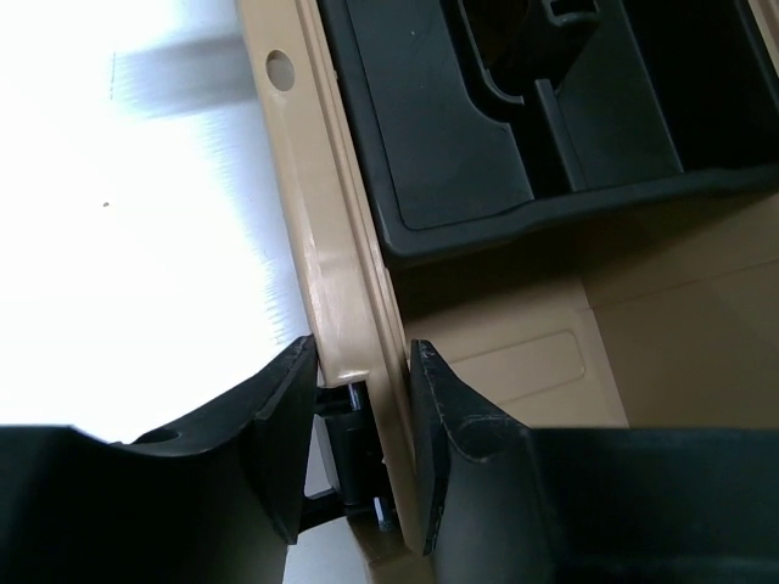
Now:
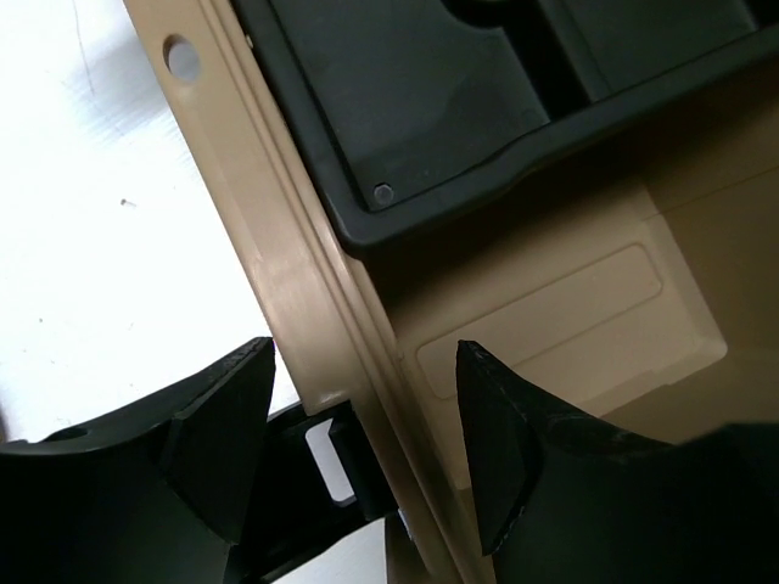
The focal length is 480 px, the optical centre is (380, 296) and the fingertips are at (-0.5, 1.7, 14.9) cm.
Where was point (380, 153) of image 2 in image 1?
[407, 193]
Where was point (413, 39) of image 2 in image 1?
[444, 112]
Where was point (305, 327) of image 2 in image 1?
[341, 312]
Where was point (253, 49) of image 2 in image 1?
[339, 82]
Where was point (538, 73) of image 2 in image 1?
[532, 169]
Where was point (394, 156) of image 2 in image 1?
[413, 200]
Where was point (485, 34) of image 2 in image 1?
[496, 125]
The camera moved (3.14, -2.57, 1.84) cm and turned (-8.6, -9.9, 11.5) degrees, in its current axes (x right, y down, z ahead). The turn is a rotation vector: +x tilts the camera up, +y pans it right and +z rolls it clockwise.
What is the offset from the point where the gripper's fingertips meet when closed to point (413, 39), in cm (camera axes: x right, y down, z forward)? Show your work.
Match in image 1: (444, 112)
Lens distortion: small
Without the rotation = (444, 112) rotated by (8.6, 9.9, -11.5) degrees = (488, -3)
Parallax in x = 488 - 413 = 75 px
Pixels from centre = 488 - 380 = 108 px
Depth = (focal length × move right - pixels from centre × move ahead) / parallax = (480 × 3.14 - 108 × 1.84) / 75 = (1507.2 - 198.72) / 75 = 1308.48 / 75 = 17.4 cm
Right of the camera = (x - centre x) × depth / focal length = (413 - 380) × 17.4 / 480 = 1.2 cm
Down from the camera = (y - centre y) × depth / focal length = (39 - 296) × 17.4 / 480 = -9.3 cm
Offset = (right, down, depth) - fingertips = (1.2, -9.3, 17.4) - (-0.5, 1.7, 14.9) = (1.7, -11.0, 2.5) cm
Would closing now pinch that exact spot? no
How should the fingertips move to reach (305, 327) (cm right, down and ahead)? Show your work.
Match in image 1: (341, 312)
Lens distortion: small
Without the rotation = (341, 312) rotated by (8.6, 9.9, -11.5) degrees = (420, 239)
Parallax in x = 420 - 305 = 115 px
Pixels from centre = 420 - 380 = 40 px
Depth = (focal length × move right - pixels from centre × move ahead) / parallax = (480 × 3.14 - 40 × 1.84) / 115 = (1507.2 - 73.6) / 115 = 1433.6 / 115 = 12.5 cm
Right of the camera = (x - centre x) × depth / focal length = (305 - 380) × 12.5 / 480 = -2.0 cm
Down from the camera = (y - centre y) × depth / focal length = (327 - 296) × 12.5 / 480 = 0.8 cm
Offset = (right, down, depth) - fingertips = (-2.0, 0.8, 12.5) - (-0.5, 1.7, 14.9) = (-1.5, -0.9, -2.4) cm
Would closing now pinch that exact spot? no
